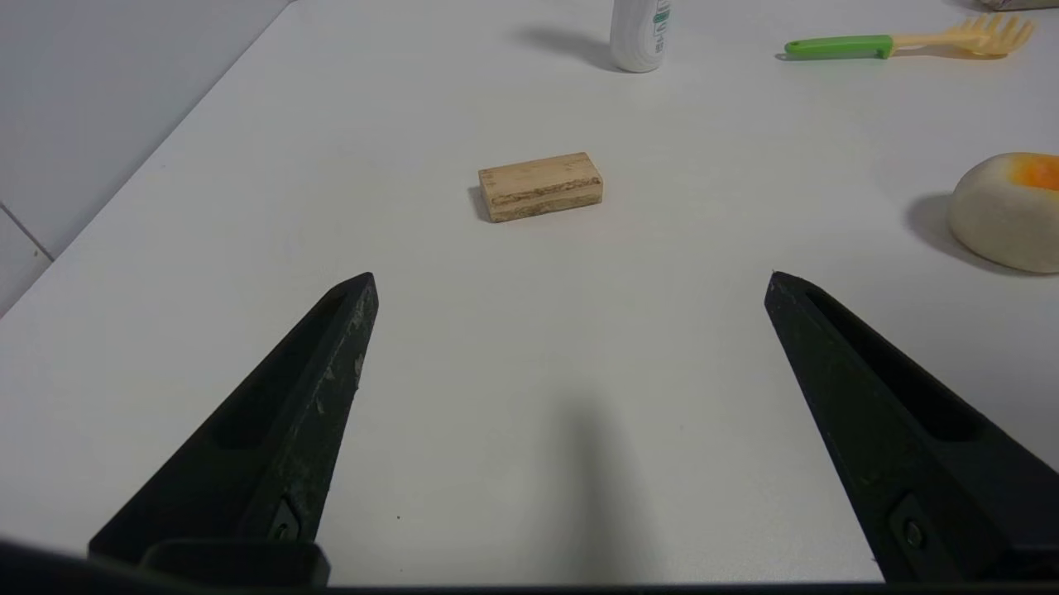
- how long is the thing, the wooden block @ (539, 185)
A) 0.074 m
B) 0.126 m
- A
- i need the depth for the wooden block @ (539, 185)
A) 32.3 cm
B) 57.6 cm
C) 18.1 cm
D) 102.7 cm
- A
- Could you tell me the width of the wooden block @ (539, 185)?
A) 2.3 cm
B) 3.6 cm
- B
